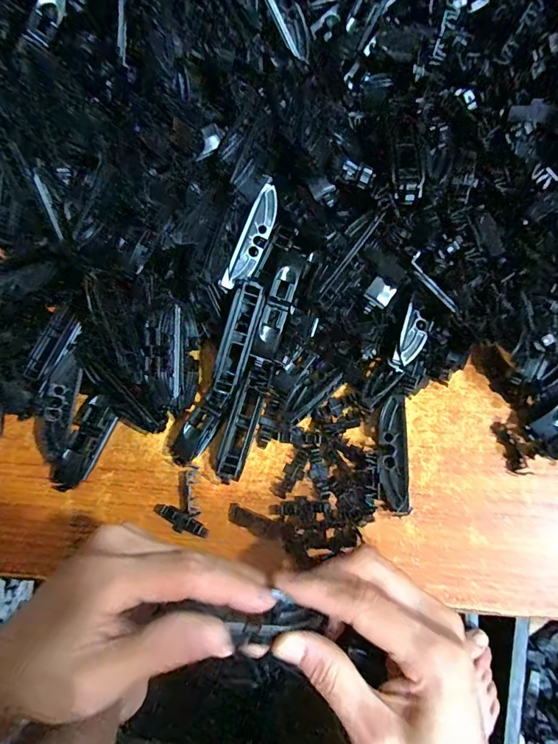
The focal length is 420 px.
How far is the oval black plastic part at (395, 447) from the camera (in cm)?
27.7
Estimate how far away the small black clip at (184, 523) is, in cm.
27.4
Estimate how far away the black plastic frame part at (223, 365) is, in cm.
28.4
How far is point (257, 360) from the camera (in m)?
0.273
